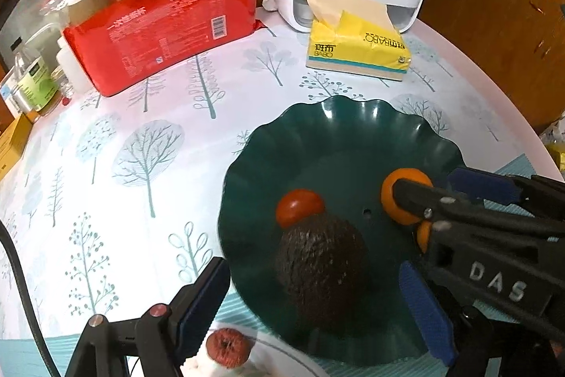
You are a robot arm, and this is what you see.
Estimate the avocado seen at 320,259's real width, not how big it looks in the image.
That'd be about 5.4 centimeters.

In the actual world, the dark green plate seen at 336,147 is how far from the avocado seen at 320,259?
Approximately 12.7 centimeters.

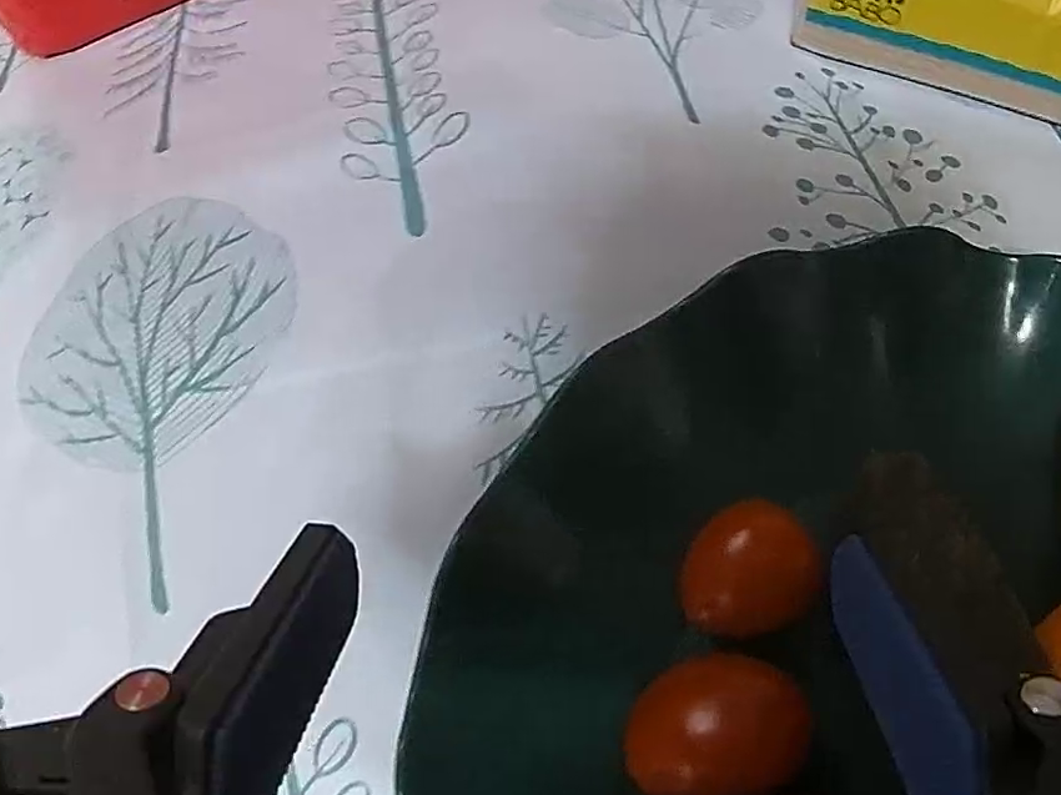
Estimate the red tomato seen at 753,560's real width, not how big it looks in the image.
That'd be about 2.9 centimeters.

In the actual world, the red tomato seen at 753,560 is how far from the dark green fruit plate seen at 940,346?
Approximately 7.6 centimeters.

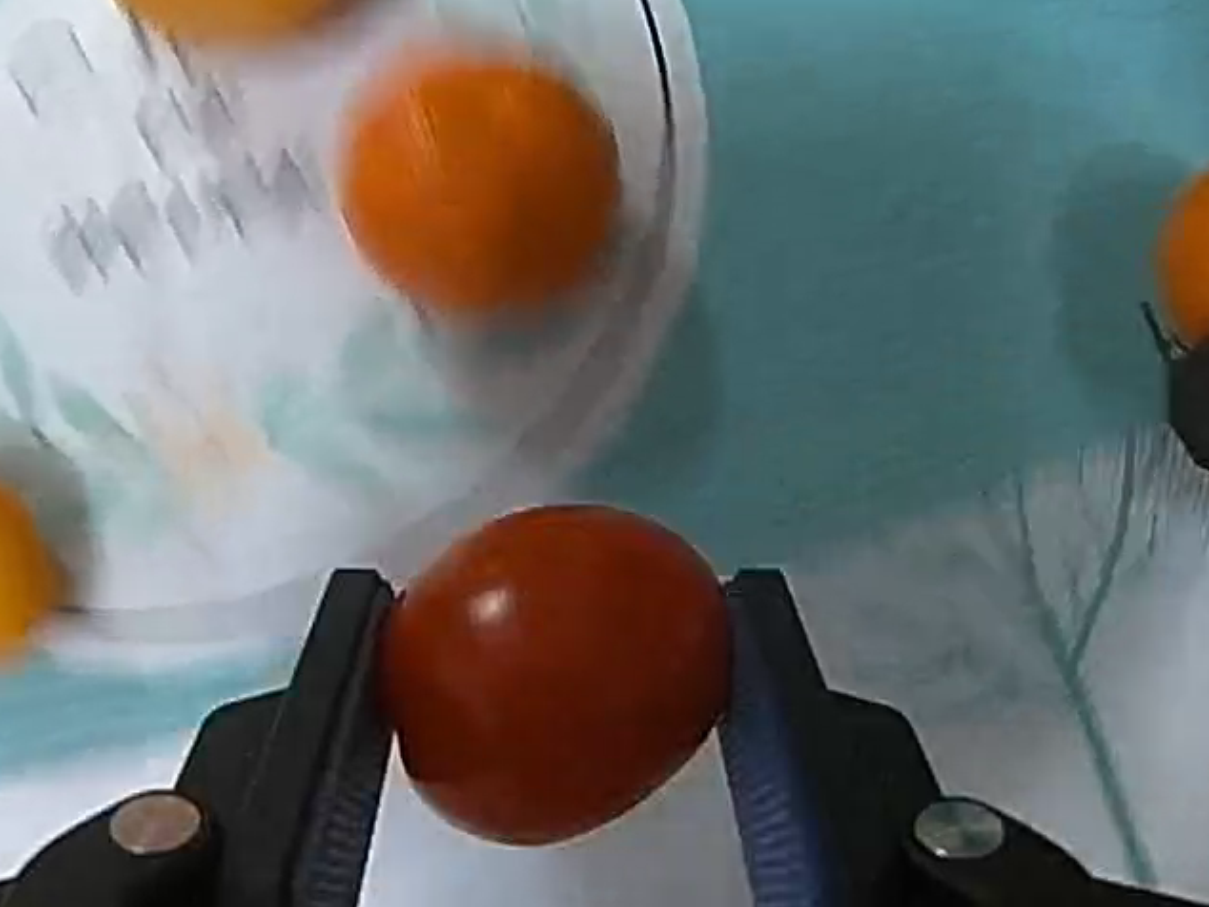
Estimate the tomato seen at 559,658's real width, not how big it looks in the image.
That'd be about 3.4 centimeters.

